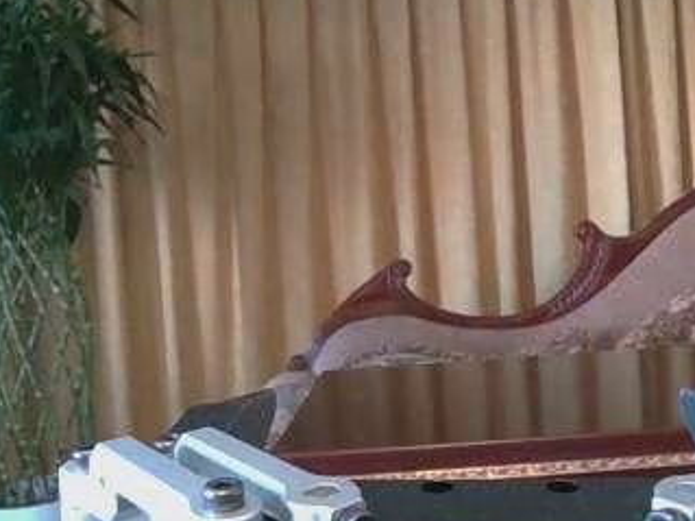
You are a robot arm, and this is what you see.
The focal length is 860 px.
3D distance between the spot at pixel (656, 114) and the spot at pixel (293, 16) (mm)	1360
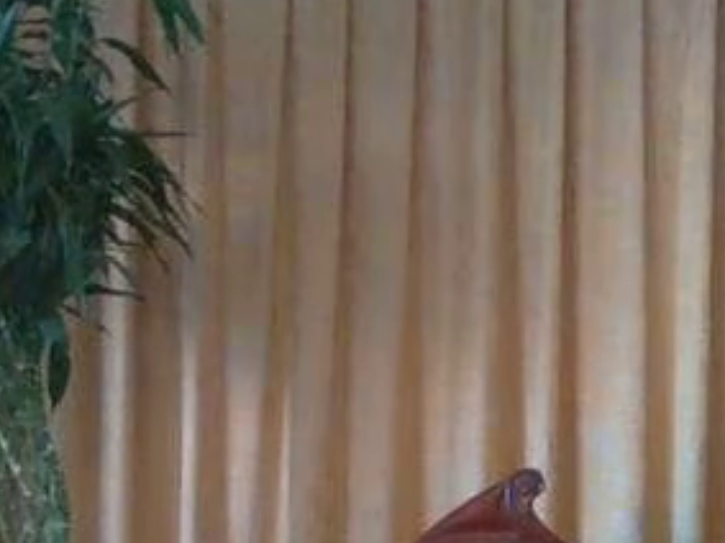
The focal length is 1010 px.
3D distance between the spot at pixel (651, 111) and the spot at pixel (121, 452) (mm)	1550
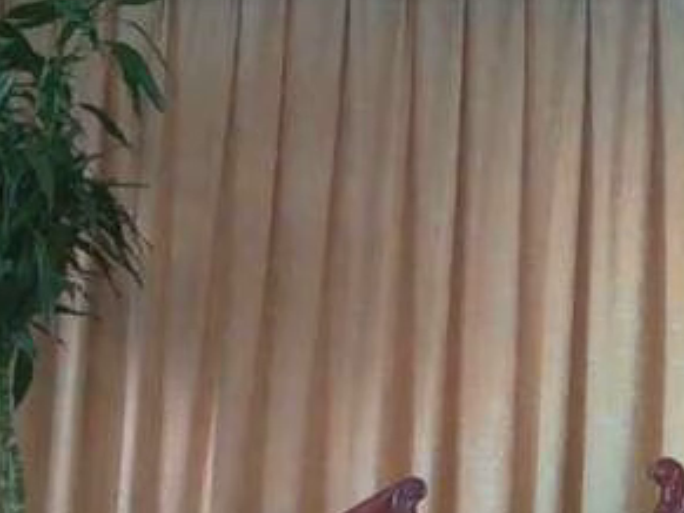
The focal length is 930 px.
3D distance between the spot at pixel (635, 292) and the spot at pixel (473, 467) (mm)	663
